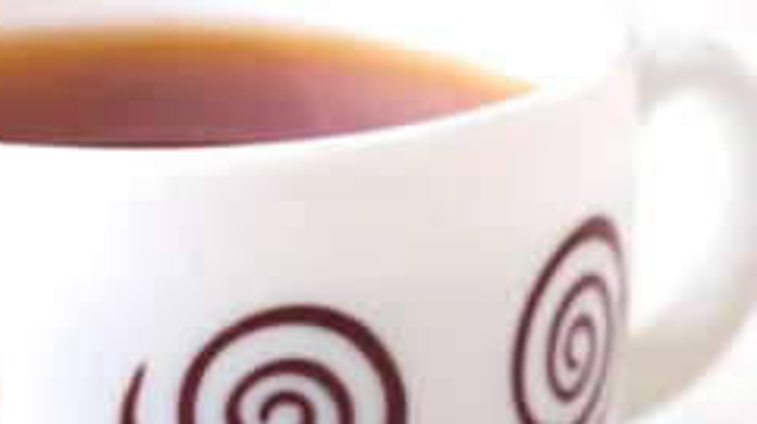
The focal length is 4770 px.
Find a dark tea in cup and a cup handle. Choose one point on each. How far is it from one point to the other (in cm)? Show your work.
Dark tea in cup: pixel (152, 89), depth ≈ 45.9 cm
Cup handle: pixel (736, 237), depth ≈ 45.7 cm
Difference across the image ≈ 5.8 cm
Depth difference = 45.9 - 45.7 = 0.2 cm
Straight-line distance = √(difference across the image² + depth difference²) = √(5.8² + 0.2²) = 5.8 cm
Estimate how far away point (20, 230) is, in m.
0.409
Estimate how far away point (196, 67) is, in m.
0.461
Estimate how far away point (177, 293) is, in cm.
41.1
